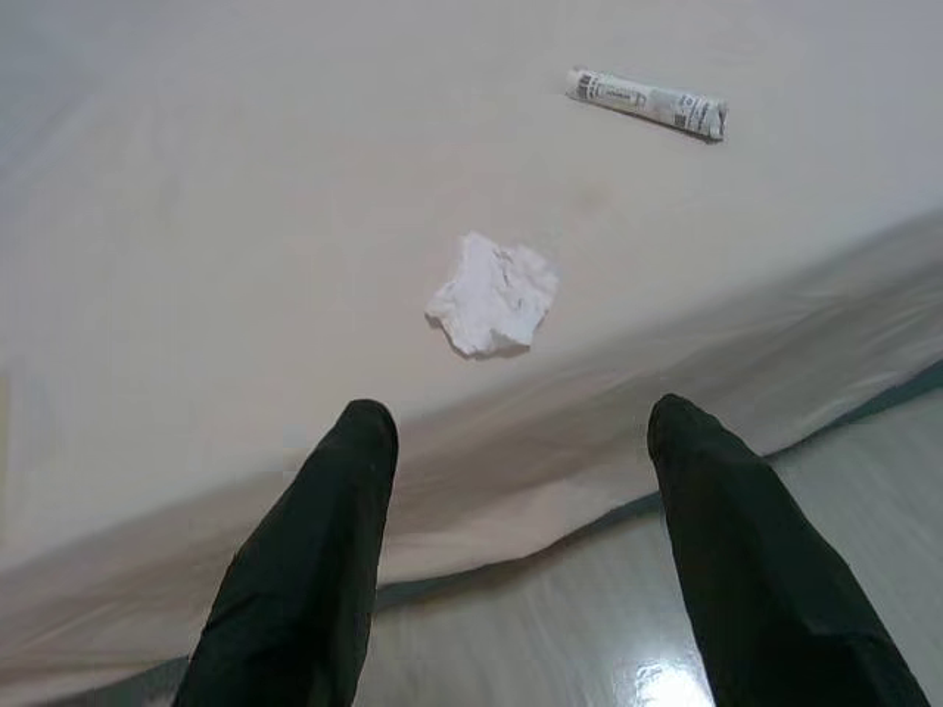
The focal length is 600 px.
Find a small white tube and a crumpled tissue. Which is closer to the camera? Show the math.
Small white tube: at (649, 103), depth ≈ 47.2 cm
Crumpled tissue: at (492, 293), depth ≈ 40.1 cm
Comparison: 40.1 < 47.2
Answer: crumpled tissue
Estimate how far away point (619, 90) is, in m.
0.484
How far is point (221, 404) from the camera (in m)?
0.388
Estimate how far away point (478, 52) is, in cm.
54.7
